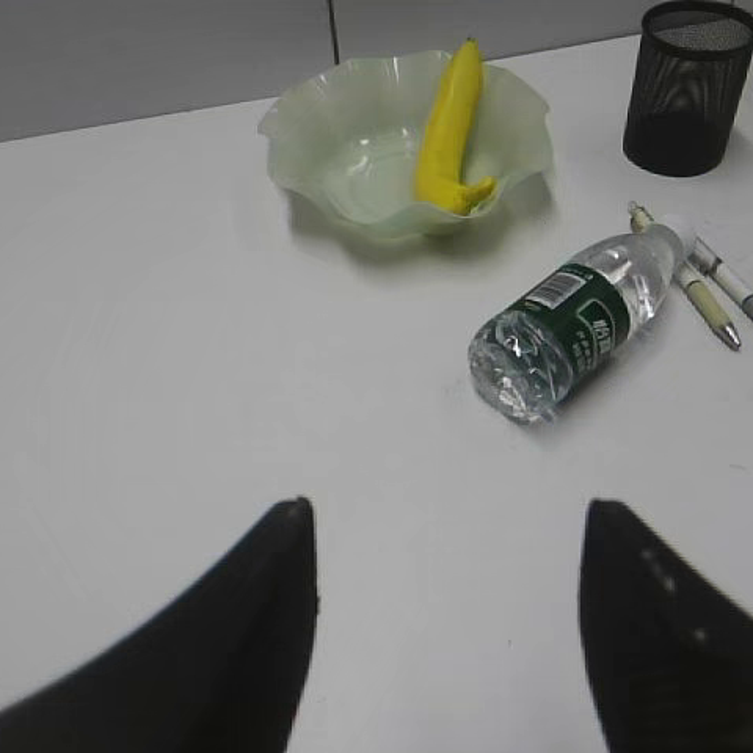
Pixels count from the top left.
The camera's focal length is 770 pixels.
Input: you're the gripper. is the bottle located at (548, 341) less than 0.6 m from your fingertips?
Output: Yes.
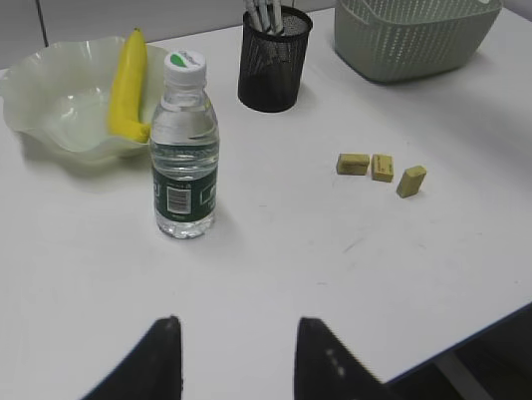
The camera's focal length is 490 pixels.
Input: you're the gripper. is the bottle located at (183, 140) less than 0.2 m from your fingertips?
Output: No.
